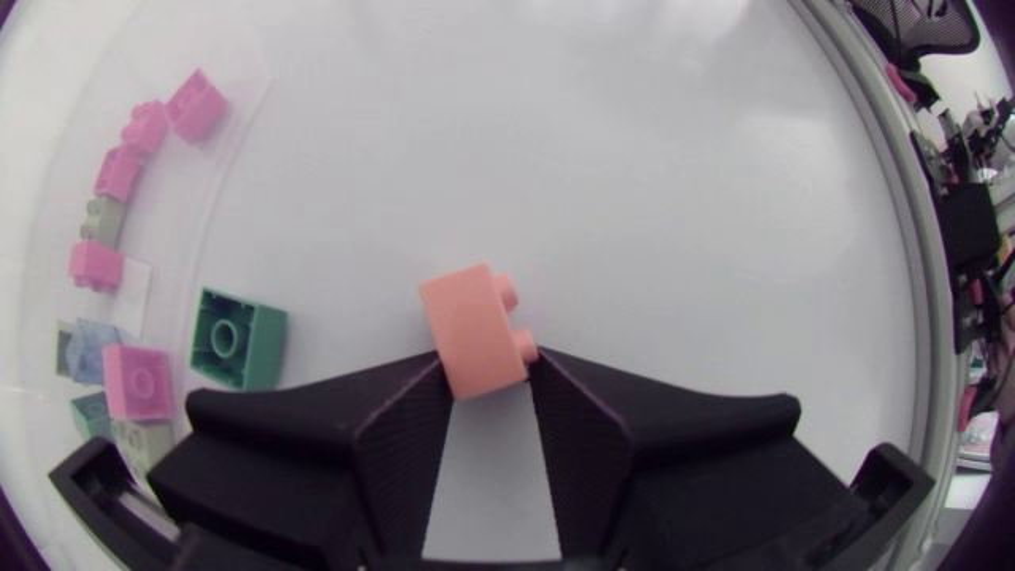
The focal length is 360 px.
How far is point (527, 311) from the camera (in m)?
0.12
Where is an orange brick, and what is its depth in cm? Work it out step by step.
Position in the image: (473, 324)
Endpoints: (458, 270), (501, 390)
Size in pixels = √((501 − 458)² + (390 − 270)²) = 127 px
Physical size ≈ 3.2 cm
Distance = focal length × physical size / size in pixels = 360 × 3.2 / 127 = 9.1 cm
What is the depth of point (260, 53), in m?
0.16
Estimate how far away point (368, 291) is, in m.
0.12
